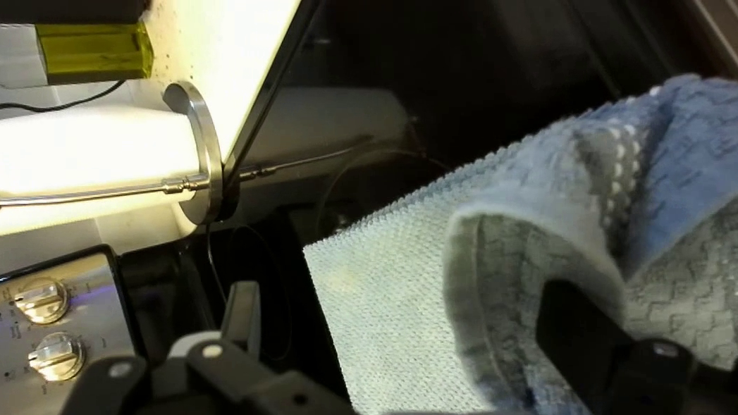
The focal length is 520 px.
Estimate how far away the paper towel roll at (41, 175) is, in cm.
52.9
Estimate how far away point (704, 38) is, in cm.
20.9
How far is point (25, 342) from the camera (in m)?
0.567
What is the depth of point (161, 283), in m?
0.685
